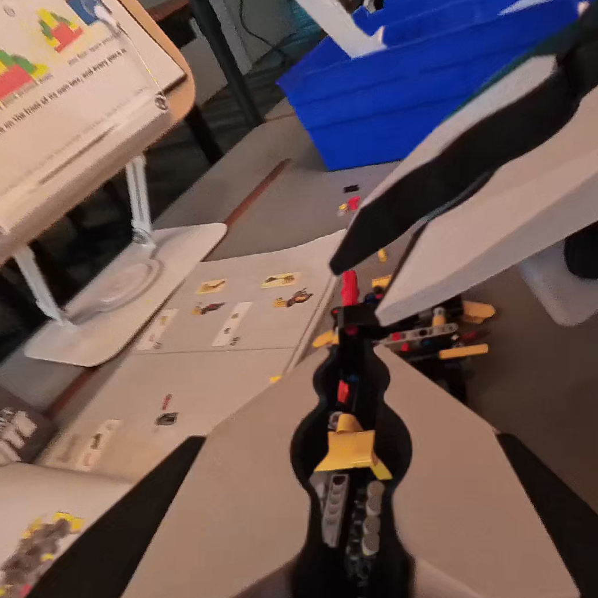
- Tell which is farther away: the surface at (349, 35) or the surface at (469, 395).
- the surface at (349, 35)
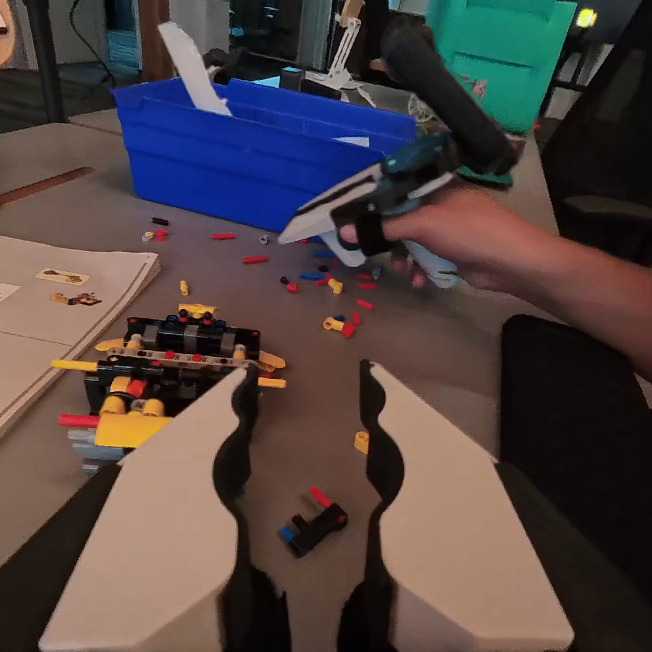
- Tell which is farther away: the surface at (205, 275) or the surface at (420, 402).
- the surface at (205, 275)
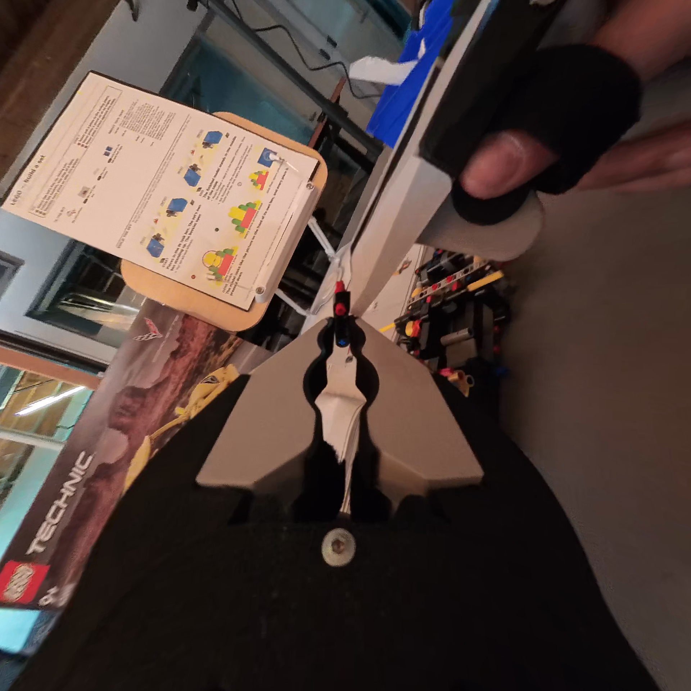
- Tell which is farther away: the surface at (44, 424) or the surface at (418, 4).
- the surface at (44, 424)
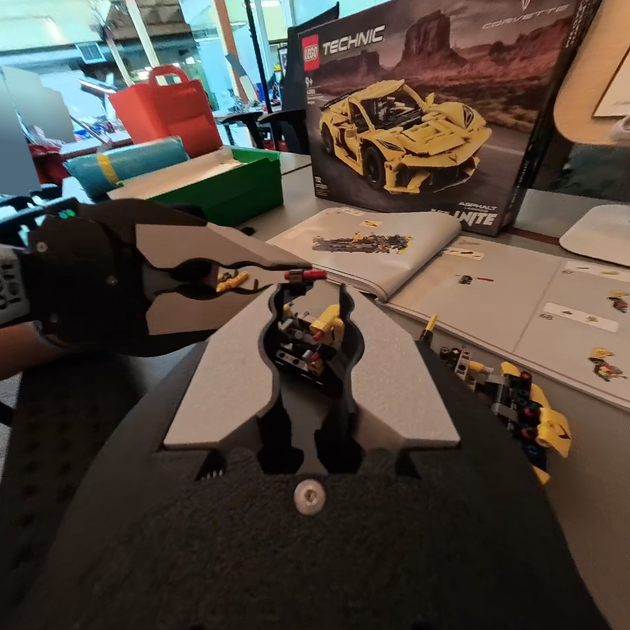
- Tell which is farther away: the surface at (618, 66) or the surface at (587, 407).
- the surface at (618, 66)
